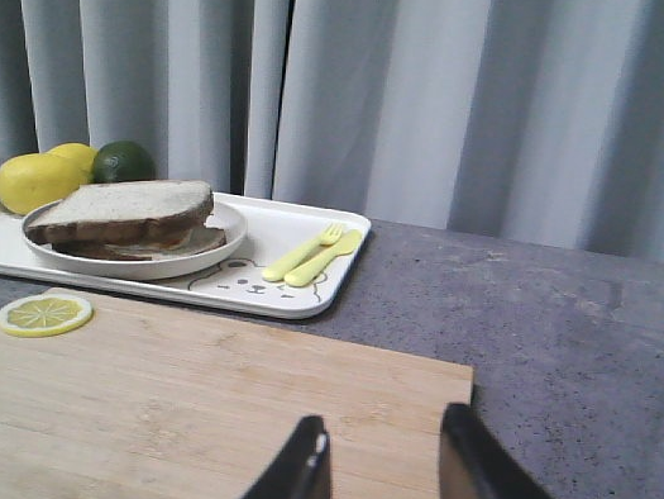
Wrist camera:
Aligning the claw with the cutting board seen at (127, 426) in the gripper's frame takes 5.6in left and 4.8in down.
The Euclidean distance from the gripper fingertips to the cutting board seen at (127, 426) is 10.6in.
